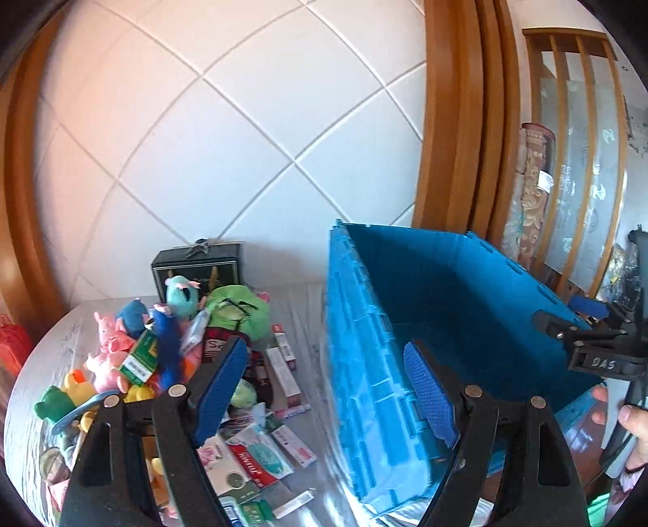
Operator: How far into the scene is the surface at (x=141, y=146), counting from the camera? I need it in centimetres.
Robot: 54.7 centimetres.
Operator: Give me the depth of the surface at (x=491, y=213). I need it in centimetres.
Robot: 89.2 centimetres.
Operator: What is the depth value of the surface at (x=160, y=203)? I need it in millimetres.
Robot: 651 millimetres.
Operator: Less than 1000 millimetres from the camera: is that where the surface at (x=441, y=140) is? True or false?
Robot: True.
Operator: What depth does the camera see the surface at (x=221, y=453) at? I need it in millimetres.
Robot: 294 millimetres.
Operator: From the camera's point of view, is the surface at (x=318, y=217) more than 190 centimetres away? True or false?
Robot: False.
